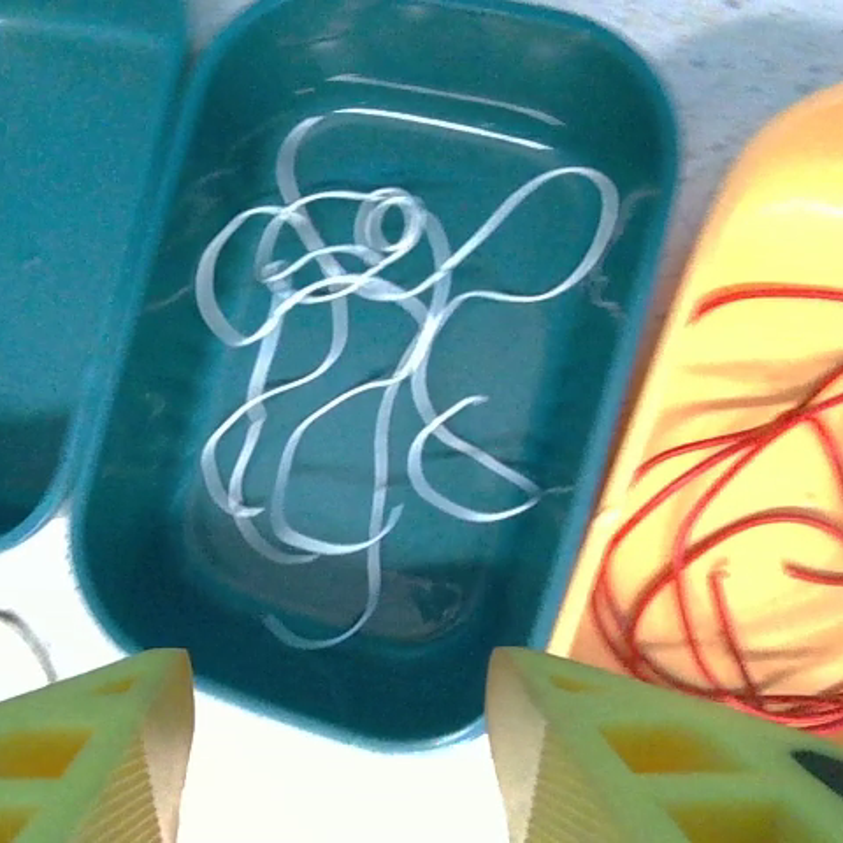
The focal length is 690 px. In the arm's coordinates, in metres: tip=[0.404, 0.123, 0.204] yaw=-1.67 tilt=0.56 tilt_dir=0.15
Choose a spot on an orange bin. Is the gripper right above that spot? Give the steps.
Orange bin: at (801, 211)
Going straight down, the gripper lands at: (410, 552)
Offset right in the picture ≈ 0.149 m
Offset up in the picture ≈ 0.126 m
Picture right, in the arm's axes = (cos(yaw), sin(yaw)) = (cos(-1.67), sin(-1.67)) = (-0.099, -0.995)
Picture up, in the arm's axes = (-sin(yaw), cos(yaw)) = (0.995, -0.099)
Move = offset right × picture right + offset up × picture up = 0.149 × (-0.099, -0.995) + 0.126 × (0.995, -0.099) = (0.111, -0.161) m
Goal = tip + move = (0.404, 0.123) + (0.111, -0.161) = (0.515, -0.038) m
Distance to move = √(0.111² + (-0.161)²) = 0.196 m
Lined up (within 0.02 m)? 0.196 ≥ 0.02, so no
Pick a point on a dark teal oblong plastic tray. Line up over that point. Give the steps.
Dark teal oblong plastic tray: at (172, 578)
Going straight down, the gripper lands at: (410, 552)
Offset right in the picture ≈ -0.096 m
Offset up in the picture ≈ -0.010 m
Picture right, in the arm's axes = (cos(yaw), sin(yaw)) = (cos(-1.67), sin(-1.67)) = (-0.099, -0.995)
Picture up, in the arm's axes = (-sin(yaw), cos(yaw)) = (0.995, -0.099)
Move = offset right × picture right + offset up × picture up = -0.096 × (-0.099, -0.995) + (-0.010) × (0.995, -0.099) = (0.000, 0.097) m
Goal = tip + move = (0.404, 0.123) + (0.000, 0.097) = (0.404, 0.220) m
Distance to move = √(0.000² + 0.097²) = 0.097 m
Lined up already (within 0.02 m)? 0.097 ≥ 0.02, so no
